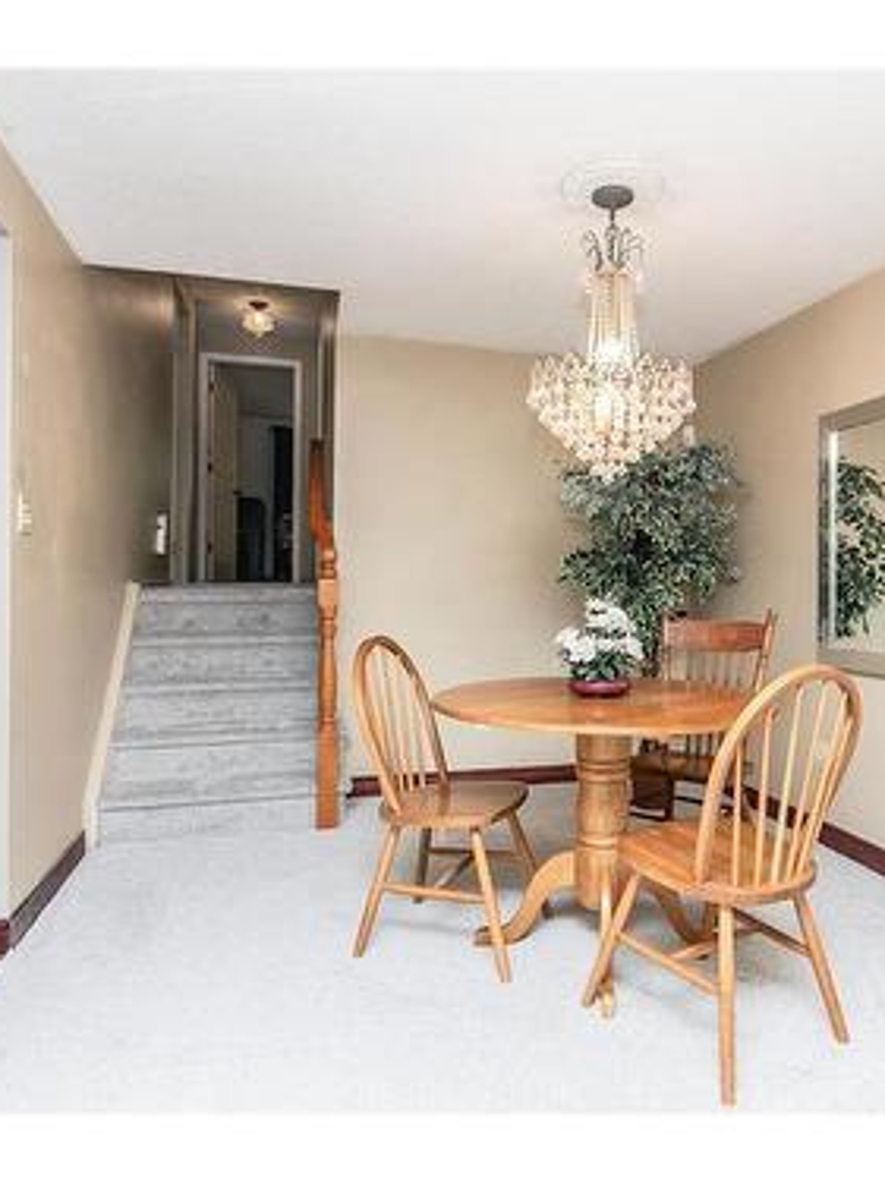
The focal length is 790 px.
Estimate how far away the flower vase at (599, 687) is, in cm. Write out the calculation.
Edges: (569, 689), (630, 688)
Physical size ≈ 19.1 cm
Size in the image = √((630 - 569)² + (689 - 688)²) = 61 px
Distance = focal length × physical size / size in the image = 790 × 19.1 / 61 = 247.4 cm
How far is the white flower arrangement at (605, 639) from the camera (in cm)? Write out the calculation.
Edges: (554, 643), (643, 643)
Physical size ≈ 27.9 cm
Size in the image = 643 - 554 = 89 px
Distance = focal length × physical size / size in the image = 790 × 27.9 / 89 = 247.7 cm
